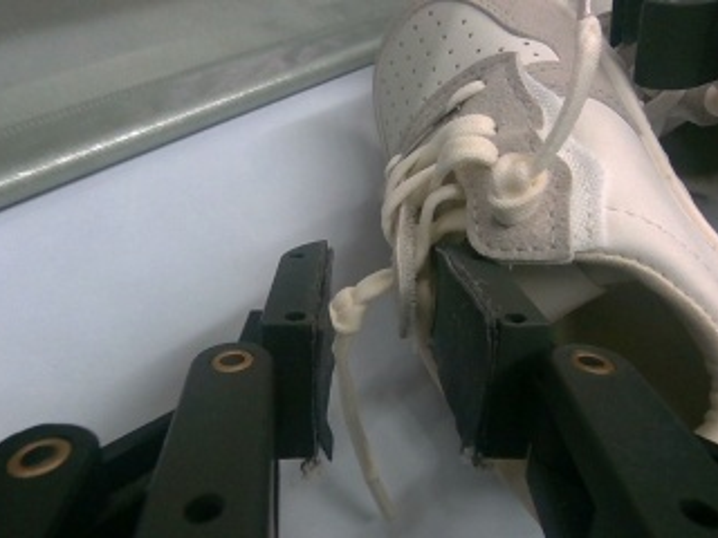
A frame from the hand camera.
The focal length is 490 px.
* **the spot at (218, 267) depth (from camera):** 6 in.
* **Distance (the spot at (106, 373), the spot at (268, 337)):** 3 in.
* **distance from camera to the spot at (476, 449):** 3 in.
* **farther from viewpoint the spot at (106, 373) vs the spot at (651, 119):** The spot at (651, 119).
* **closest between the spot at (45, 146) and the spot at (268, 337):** The spot at (268, 337).
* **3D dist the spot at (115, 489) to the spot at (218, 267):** 4 in.
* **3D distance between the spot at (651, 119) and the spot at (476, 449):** 6 in.
